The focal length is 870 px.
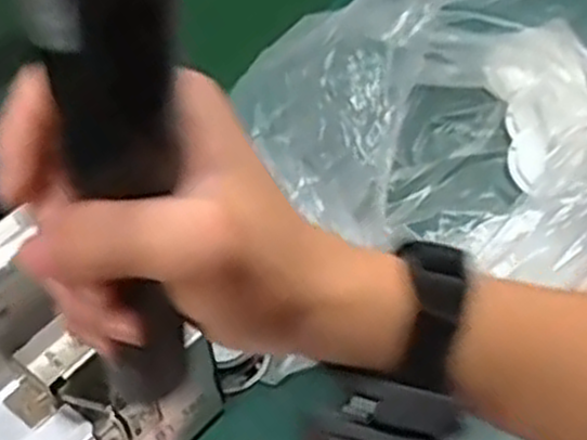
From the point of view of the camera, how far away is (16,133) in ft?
0.862

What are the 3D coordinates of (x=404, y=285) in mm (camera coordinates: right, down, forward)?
(38, 23, 302)

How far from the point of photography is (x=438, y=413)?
0.983ft

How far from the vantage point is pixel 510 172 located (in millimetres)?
592

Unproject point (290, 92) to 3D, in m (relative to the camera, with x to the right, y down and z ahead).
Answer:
(-0.002, -0.064, 0.462)

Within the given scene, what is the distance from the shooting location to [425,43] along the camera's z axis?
2.028 ft

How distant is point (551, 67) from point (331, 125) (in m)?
0.231

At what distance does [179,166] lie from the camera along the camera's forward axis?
264mm

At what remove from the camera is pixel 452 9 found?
60.5 centimetres

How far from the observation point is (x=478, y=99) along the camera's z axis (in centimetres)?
63.5

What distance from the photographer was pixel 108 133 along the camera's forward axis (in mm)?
235

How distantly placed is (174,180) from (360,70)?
0.188 metres

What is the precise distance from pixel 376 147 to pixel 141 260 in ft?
0.644

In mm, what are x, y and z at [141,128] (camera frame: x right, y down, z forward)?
(-43, -25, 245)

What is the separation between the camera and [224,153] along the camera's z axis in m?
0.281

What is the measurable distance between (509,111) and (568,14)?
71 millimetres
